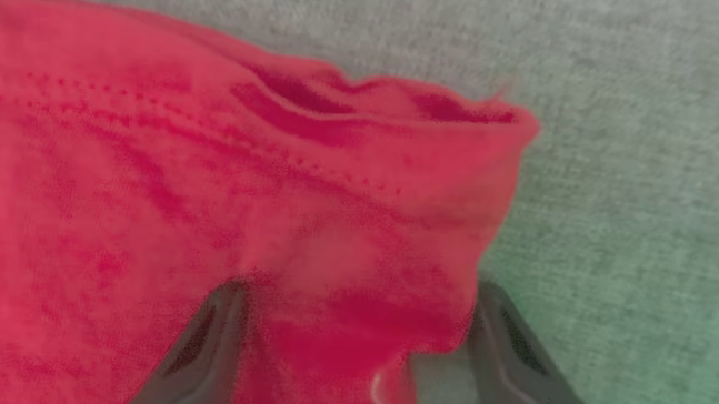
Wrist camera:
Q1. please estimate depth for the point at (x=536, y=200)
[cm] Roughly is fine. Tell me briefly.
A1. The camera is 11 cm from the point at (x=536, y=200).

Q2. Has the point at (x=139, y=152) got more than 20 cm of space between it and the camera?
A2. Nope

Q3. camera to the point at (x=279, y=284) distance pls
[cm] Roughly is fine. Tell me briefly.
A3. About 11 cm.

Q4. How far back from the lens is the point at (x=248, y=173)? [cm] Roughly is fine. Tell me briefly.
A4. Somewhere near 11 cm.

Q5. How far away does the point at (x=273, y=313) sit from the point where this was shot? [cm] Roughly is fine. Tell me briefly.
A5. The camera is 11 cm from the point at (x=273, y=313).

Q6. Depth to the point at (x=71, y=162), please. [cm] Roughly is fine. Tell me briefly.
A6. Around 11 cm.

